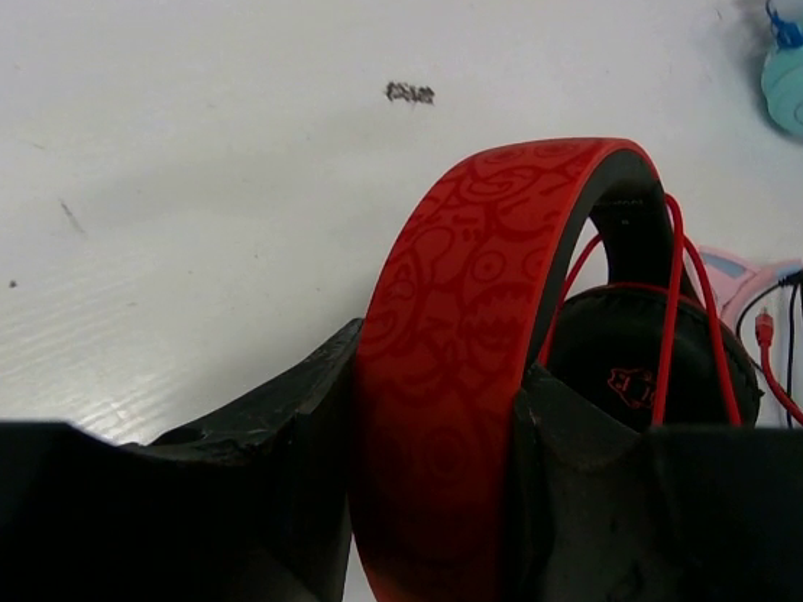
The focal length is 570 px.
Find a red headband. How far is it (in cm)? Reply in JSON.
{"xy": [462, 310], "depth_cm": 10.2}
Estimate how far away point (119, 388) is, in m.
0.229
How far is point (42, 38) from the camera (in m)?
0.247
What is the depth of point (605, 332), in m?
0.213
